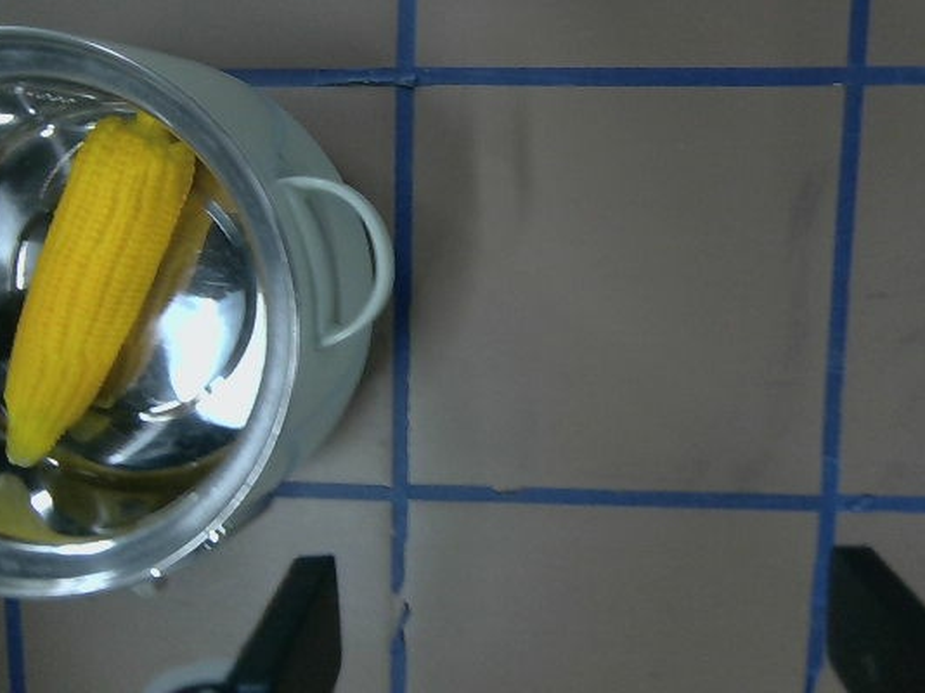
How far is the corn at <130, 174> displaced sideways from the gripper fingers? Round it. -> Just about 19 cm to the left.
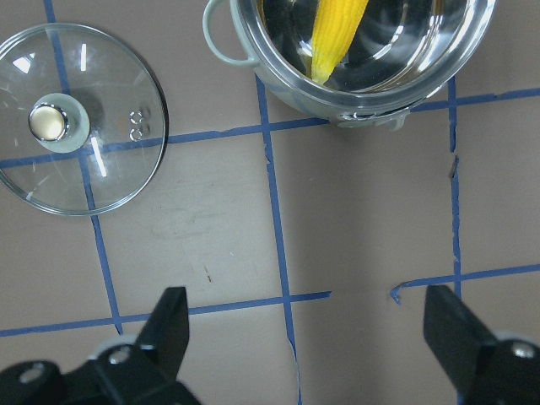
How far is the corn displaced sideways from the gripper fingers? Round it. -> Just about 5 cm to the right.
